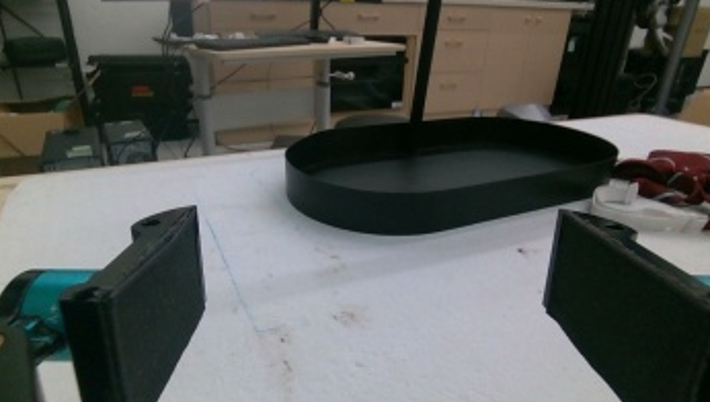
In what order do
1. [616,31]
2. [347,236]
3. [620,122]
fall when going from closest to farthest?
[347,236], [620,122], [616,31]

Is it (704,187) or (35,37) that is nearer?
(704,187)

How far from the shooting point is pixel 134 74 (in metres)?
2.394

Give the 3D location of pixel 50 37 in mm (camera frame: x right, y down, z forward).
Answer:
(-1729, -926, 2436)

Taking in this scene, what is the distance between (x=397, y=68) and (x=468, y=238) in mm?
2692

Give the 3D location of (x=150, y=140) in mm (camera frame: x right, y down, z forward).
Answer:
(-759, -225, 1615)

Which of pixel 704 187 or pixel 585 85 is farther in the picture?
pixel 585 85

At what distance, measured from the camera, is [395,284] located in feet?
0.803

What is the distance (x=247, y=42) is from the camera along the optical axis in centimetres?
153.3

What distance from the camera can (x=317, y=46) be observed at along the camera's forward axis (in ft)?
5.409

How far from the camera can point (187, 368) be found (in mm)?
181

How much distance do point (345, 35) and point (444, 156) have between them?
5.116 feet

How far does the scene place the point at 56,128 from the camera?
2.058 meters

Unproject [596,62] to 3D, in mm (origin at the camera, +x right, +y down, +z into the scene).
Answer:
(1137, -655, 2178)

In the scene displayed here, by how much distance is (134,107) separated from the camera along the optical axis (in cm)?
247.1

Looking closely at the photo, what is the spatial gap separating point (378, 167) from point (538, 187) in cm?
14.4

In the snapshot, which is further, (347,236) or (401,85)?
(401,85)

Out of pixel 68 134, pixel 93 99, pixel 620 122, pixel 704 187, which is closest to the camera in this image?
pixel 704 187

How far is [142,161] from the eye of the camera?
160.0 cm

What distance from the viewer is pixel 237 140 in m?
2.667

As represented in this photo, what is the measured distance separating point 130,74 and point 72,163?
1.311m

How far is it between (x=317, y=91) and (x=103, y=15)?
1.593 meters

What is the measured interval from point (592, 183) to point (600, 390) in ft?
0.710
